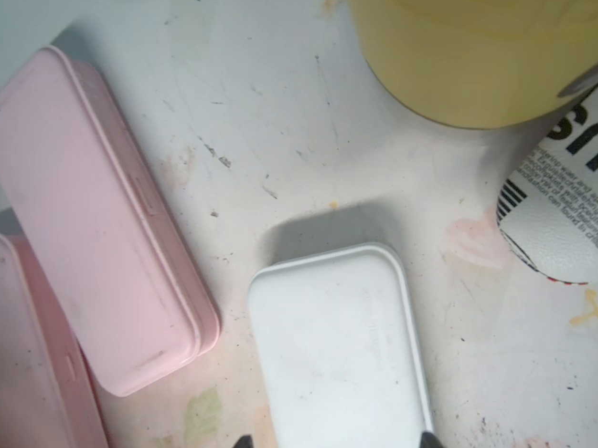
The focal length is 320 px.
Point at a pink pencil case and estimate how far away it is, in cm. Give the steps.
Location: (74, 177)
Endpoints: (21, 68), (170, 372)
Span in the image = sqrt((170 - 21)^2 + (372 - 68)^2) = 339 px
Physical span: about 20.1 cm
Depth = focal length * physical span / span in the image = 320 * 20.1 / 339 = 19.0 cm
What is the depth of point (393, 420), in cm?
17.1
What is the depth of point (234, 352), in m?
0.224
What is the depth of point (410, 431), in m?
0.169
